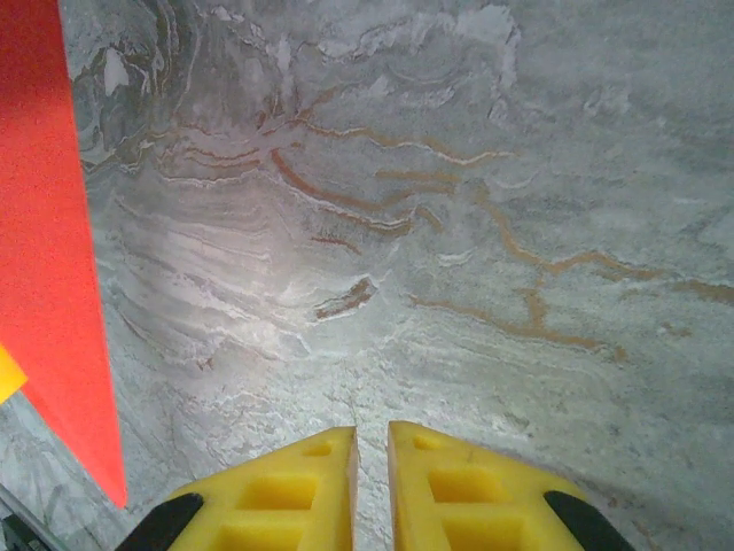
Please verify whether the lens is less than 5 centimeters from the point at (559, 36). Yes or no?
No
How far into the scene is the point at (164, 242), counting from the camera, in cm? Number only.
18.1
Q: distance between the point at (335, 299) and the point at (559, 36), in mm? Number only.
82
